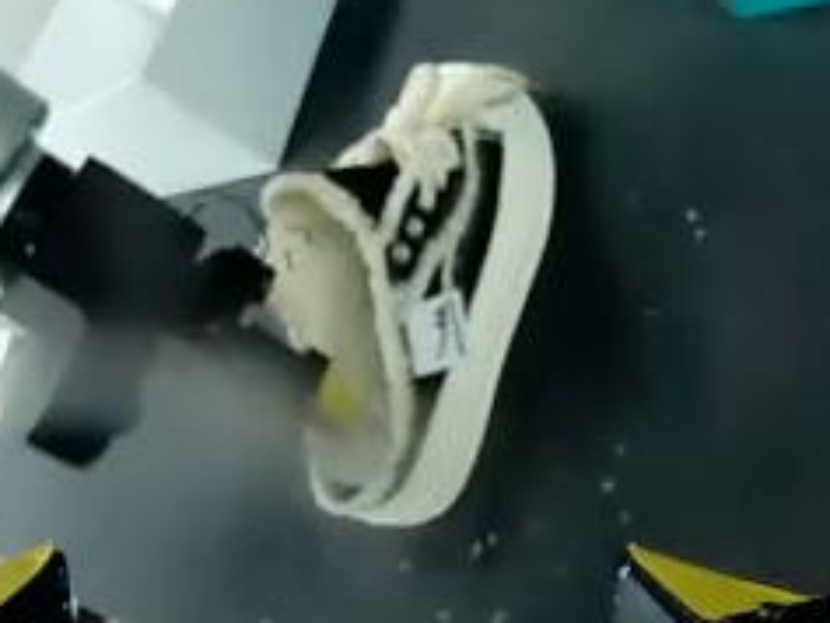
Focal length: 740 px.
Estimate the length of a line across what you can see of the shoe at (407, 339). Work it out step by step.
Real size ~ 22.9 cm
Opposite edges: (407, 78), (407, 523)
Apparent size = 523 - 78 = 445 px
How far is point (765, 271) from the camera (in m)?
0.294
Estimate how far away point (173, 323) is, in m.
0.292
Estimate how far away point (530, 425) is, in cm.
34.9
